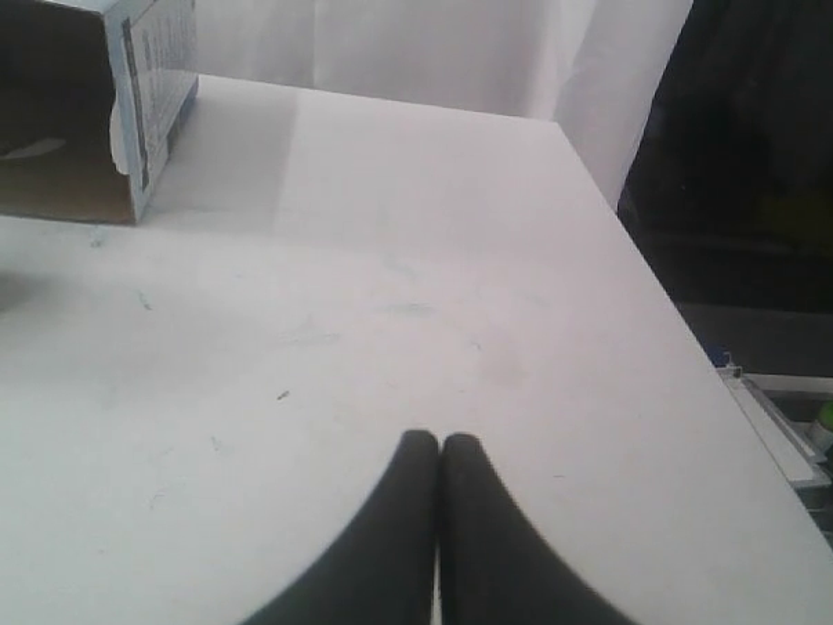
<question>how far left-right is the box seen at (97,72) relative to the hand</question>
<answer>Left 186 millimeters</answer>
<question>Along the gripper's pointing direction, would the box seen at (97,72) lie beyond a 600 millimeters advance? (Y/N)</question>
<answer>N</answer>
